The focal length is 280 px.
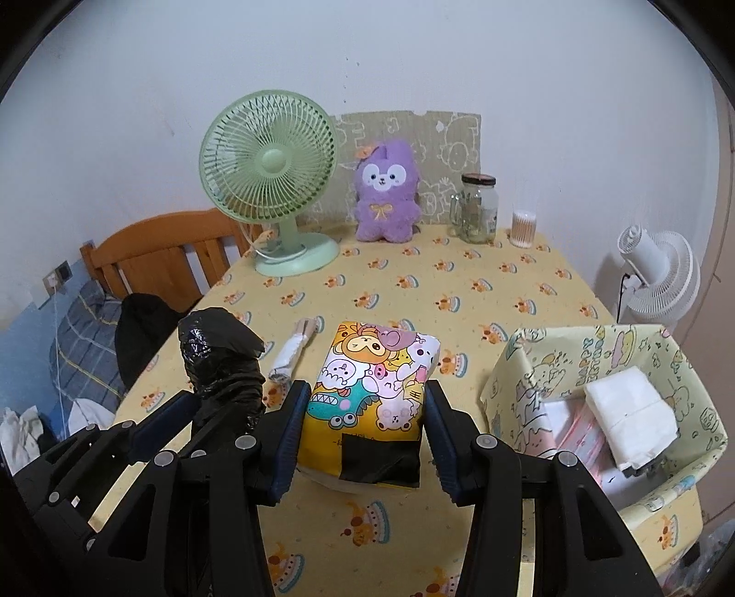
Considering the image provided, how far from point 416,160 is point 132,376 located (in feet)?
2.993

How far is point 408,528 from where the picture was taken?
0.544 feet

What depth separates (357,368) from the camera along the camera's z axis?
0.118 meters

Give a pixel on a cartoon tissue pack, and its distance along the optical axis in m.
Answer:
[372, 381], 0.113 m

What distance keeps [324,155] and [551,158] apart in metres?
0.544

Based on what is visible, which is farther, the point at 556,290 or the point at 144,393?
the point at 556,290

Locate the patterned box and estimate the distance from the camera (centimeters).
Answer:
(528, 376), 15.1 centimeters

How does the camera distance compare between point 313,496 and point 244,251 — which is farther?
point 244,251

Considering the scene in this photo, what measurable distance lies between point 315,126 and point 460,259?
34.1 centimetres

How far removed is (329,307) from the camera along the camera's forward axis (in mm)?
405

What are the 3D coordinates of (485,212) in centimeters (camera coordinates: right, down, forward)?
(24.1, -20.7, 50.3)

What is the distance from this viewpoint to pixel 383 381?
113mm

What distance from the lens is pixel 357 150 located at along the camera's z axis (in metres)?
0.565

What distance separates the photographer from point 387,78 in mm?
452

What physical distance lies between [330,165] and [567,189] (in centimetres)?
59.0

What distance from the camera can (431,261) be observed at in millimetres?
491

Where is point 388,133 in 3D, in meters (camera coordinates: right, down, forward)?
(0.052, -0.406, 0.533)

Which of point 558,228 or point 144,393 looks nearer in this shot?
point 144,393

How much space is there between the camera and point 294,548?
155 mm
